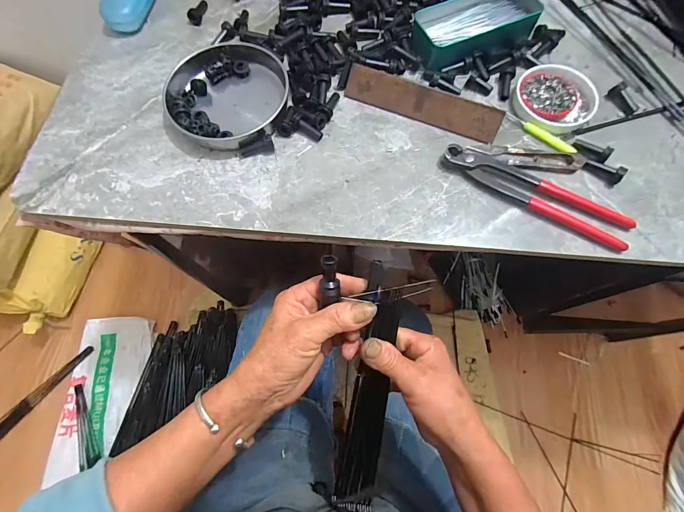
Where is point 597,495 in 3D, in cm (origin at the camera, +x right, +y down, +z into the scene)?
(71.5, 67.0, 95.7)

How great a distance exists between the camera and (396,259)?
1143 millimetres

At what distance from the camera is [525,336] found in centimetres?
106.9

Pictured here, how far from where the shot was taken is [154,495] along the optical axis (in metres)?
0.239

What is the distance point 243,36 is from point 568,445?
1.267m

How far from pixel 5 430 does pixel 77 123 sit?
1160mm

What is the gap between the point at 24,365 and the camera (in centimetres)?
108.3

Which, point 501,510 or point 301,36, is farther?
point 301,36

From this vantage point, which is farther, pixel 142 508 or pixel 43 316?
pixel 43 316

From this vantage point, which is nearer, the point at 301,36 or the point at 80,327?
the point at 301,36

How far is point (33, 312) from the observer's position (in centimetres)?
102.6

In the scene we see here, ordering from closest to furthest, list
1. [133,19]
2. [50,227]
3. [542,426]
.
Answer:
1. [50,227]
2. [133,19]
3. [542,426]

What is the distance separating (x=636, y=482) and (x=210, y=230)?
1.327 m

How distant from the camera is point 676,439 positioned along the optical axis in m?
0.981

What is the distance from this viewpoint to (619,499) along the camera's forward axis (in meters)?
0.958

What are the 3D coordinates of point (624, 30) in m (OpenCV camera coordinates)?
(0.377, -0.302, 0.457)

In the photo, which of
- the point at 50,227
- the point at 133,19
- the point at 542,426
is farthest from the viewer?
the point at 542,426

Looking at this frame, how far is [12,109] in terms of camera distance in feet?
2.898

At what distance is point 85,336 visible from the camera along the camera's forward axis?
1099mm

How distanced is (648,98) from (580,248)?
0.229m

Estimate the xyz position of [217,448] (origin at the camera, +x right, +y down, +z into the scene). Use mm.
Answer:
(-95, 147, 260)

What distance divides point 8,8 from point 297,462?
1.749 m

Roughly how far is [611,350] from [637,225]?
0.970 meters
